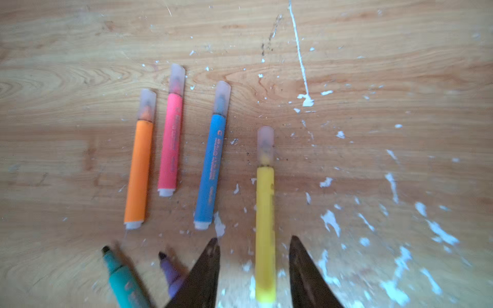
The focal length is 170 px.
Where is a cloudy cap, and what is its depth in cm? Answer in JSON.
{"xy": [221, 98], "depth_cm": 17.7}
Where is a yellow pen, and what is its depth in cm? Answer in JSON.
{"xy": [264, 213], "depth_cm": 14.2}
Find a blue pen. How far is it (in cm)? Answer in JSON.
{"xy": [211, 165], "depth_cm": 15.8}
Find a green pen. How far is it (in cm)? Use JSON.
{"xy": [119, 277], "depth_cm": 14.6}
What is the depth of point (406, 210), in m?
0.139
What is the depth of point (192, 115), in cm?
19.0
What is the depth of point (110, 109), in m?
0.209
